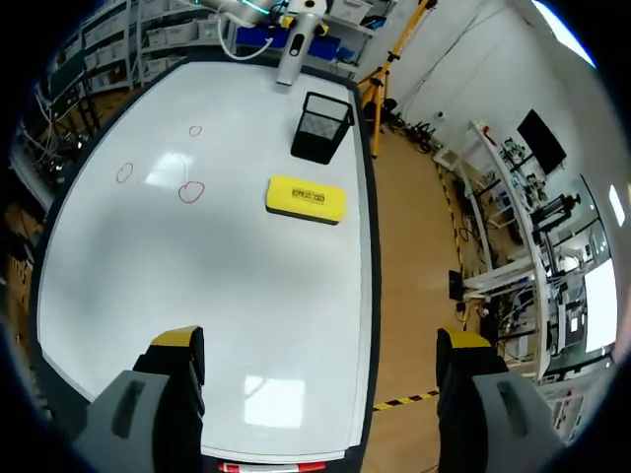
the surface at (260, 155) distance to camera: 31.3 cm
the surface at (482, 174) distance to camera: 264.3 cm
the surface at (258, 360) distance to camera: 20.1 cm
